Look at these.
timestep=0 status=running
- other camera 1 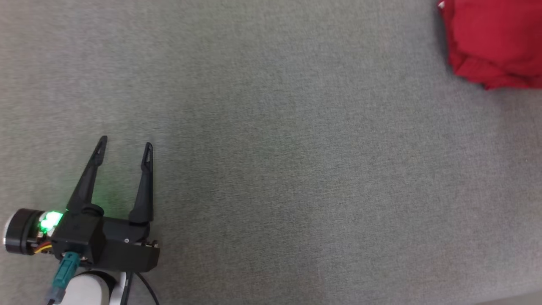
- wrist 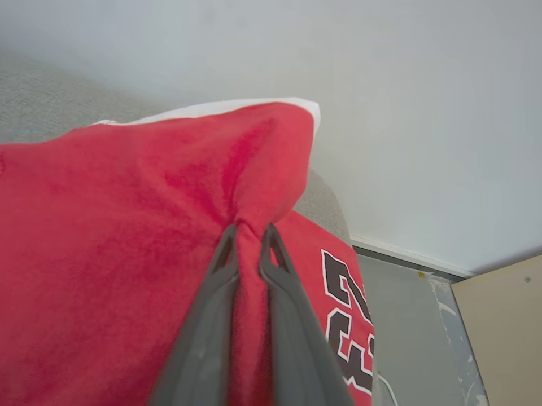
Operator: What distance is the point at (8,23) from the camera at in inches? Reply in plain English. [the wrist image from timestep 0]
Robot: Somewhere near 12.3 inches.
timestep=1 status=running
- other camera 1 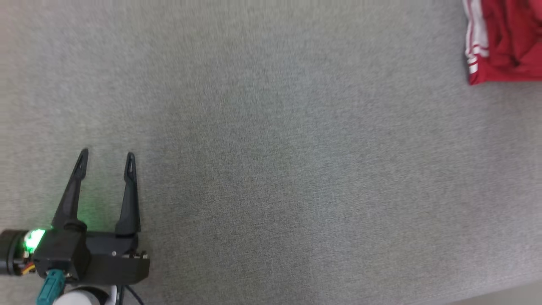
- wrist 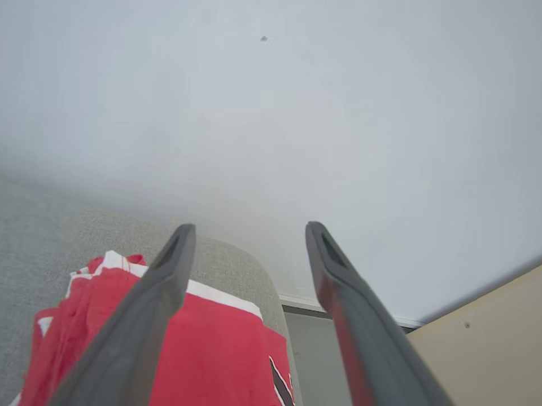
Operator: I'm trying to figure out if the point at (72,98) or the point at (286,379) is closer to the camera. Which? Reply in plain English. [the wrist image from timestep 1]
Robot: That would be the point at (286,379).
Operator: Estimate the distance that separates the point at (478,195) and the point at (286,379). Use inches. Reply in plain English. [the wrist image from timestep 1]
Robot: They're about 18.4 inches apart.
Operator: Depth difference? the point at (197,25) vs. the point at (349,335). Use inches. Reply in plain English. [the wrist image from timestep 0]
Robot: By about 5.6 inches.
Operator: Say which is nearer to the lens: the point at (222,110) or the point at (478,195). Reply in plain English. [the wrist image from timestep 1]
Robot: That would be the point at (222,110).
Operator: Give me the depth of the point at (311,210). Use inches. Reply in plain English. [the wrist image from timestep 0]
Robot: 11.5 inches or so.
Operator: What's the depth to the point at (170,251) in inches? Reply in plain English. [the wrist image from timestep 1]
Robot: Roughly 3.7 inches from the viewpoint.
